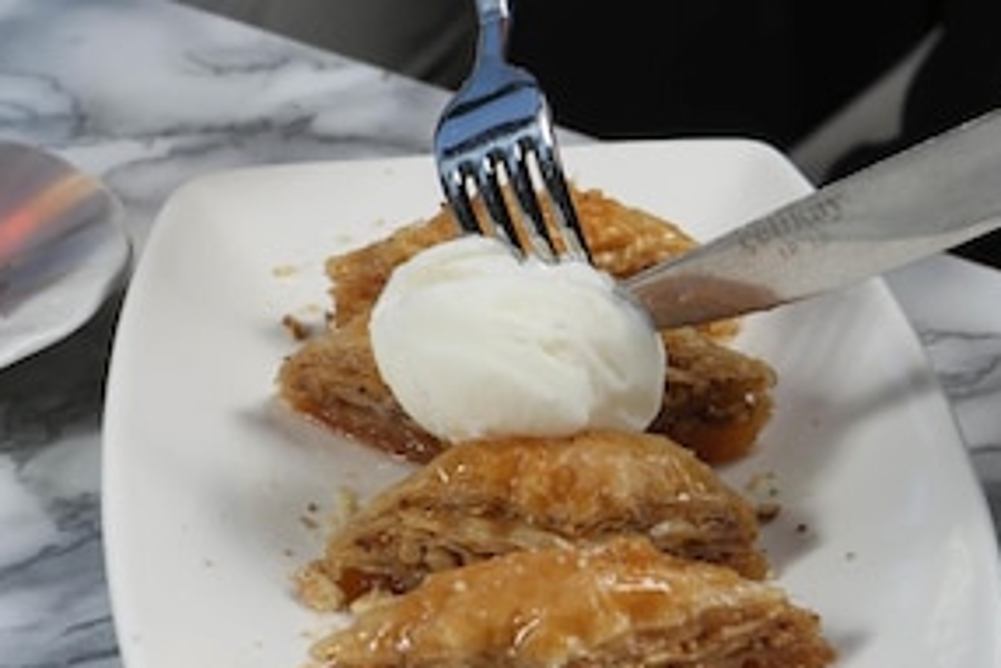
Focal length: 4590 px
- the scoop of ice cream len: 5 cm
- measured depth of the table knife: 80 cm
